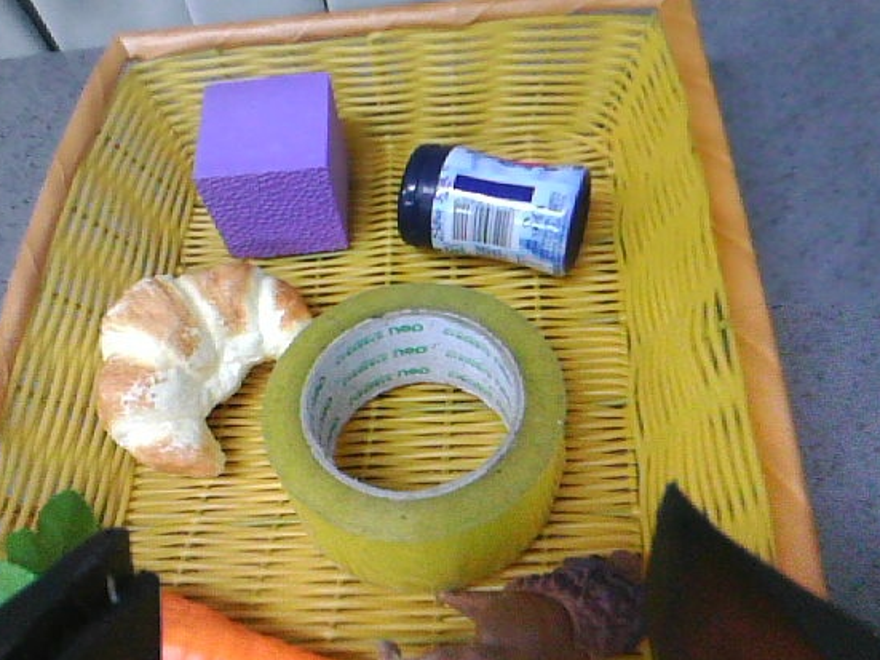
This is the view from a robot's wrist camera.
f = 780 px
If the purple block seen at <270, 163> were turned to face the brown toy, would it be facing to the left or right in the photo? right
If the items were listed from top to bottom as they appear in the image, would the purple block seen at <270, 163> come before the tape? yes
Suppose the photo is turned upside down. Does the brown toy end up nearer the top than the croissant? yes
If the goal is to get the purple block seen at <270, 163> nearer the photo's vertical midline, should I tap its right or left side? left
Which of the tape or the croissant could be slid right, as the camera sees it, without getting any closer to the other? the tape
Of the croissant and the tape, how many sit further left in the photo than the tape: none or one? one
